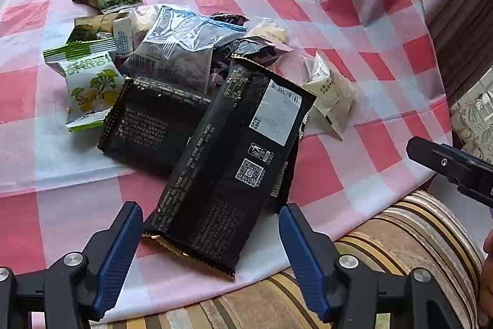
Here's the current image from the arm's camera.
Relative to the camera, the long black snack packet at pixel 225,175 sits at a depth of fifteen centimetres.
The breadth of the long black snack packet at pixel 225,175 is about six centimetres.
